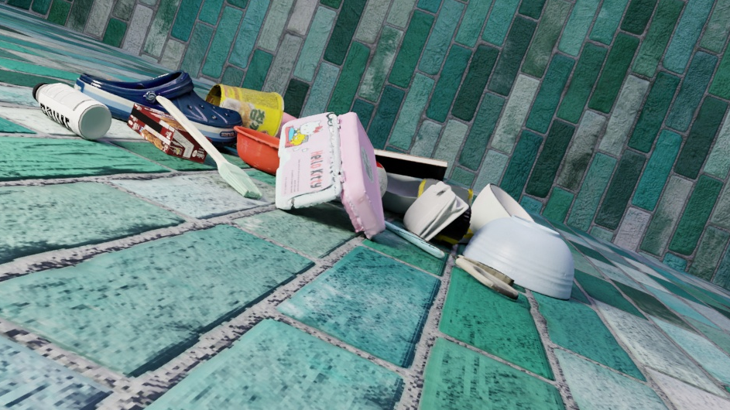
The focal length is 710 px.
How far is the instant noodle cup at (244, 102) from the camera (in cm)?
117.6
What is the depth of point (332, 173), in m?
0.806
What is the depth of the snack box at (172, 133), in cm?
91.0
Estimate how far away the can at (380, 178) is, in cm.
99.9
